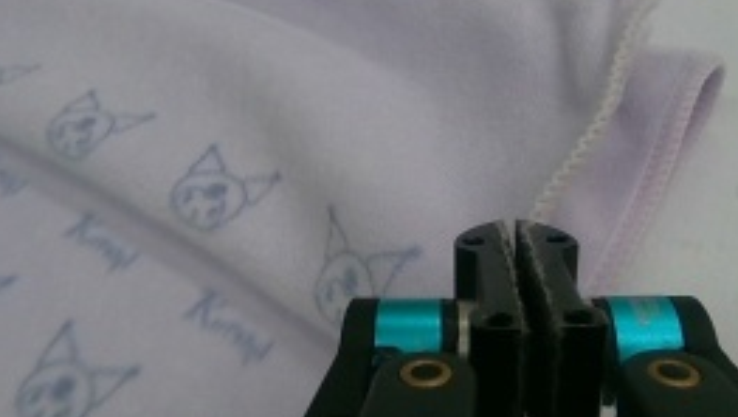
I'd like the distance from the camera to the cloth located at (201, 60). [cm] Approx. 19.5 centimeters
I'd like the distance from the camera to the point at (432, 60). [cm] Approx. 17.1 centimeters
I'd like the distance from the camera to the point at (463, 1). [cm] Approx. 17.1 centimeters
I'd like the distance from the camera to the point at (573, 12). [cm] Approx. 16.2 centimeters
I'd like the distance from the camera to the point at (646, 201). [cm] Approx. 14.1 centimeters
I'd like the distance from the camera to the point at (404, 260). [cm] Approx. 13.5 centimeters
